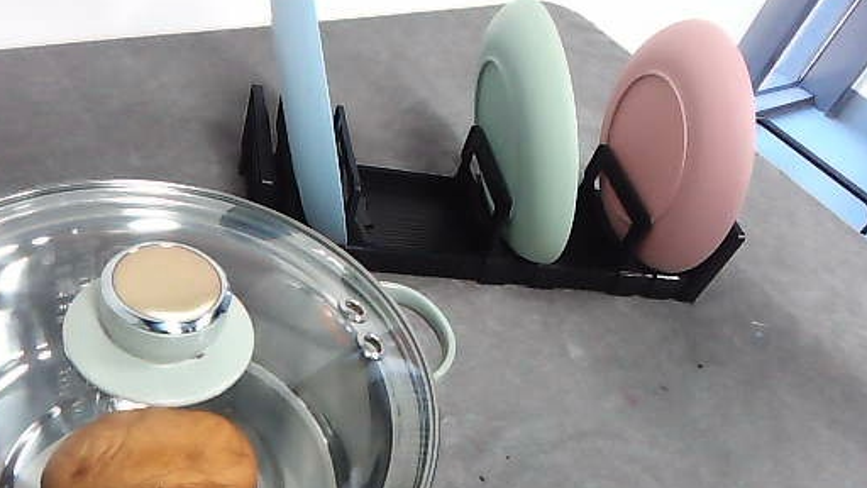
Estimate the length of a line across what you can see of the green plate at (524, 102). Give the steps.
Actual size ~ 19.0 cm
Opposite edges: (516, 1), (536, 261)
Apparent size = sqrt((536 - 516)**2 + (261 - 1)**2) = 261 px
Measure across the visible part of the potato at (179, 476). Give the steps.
Actual size ~ 9.2 cm
Opposite edges: (43, 476), (256, 476)
Apparent size = 256 - 43 = 213 px
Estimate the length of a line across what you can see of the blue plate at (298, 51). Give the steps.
Actual size ~ 2.9 cm
Opposite edges: (284, 102), (329, 95)
Apparent size = sqrt((329 - 284)**2 + (102 - 95)**2) = 46 px
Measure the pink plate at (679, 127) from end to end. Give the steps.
Actual size ~ 17.2 cm
Opposite edges: (652, 38), (717, 243)
Apparent size = sqrt((717 - 652)**2 + (243 - 38)**2) = 215 px
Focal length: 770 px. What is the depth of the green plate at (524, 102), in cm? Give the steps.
Depth = focal length * actual size / apparent size = 770 * 19.0 / 261 = 56.1 cm
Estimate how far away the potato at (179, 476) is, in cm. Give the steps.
Depth = focal length * actual size / apparent size = 770 * 9.2 / 213 = 33.3 cm
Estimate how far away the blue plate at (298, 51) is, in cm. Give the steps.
Depth = focal length * actual size / apparent size = 770 * 2.9 / 46 = 48.5 cm
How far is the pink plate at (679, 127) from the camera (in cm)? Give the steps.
Depth = focal length * actual size / apparent size = 770 * 17.2 / 215 = 61.6 cm
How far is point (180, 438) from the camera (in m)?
0.35
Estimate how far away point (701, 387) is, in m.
0.62
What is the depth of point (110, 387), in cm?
27.6
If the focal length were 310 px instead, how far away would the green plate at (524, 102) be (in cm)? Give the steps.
Depth = focal length * actual size / apparent size = 310 * 19.0 / 261 = 22.6 cm
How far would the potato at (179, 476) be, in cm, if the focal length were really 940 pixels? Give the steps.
Depth = focal length * actual size / apparent size = 940 * 9.2 / 213 = 40.6 cm
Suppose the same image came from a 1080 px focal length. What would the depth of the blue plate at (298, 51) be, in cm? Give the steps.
Depth = focal length * actual size / apparent size = 1080 * 2.9 / 46 = 68.1 cm
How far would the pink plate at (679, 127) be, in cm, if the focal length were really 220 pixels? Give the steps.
Depth = focal length * actual size / apparent size = 220 * 17.2 / 215 = 17.6 cm
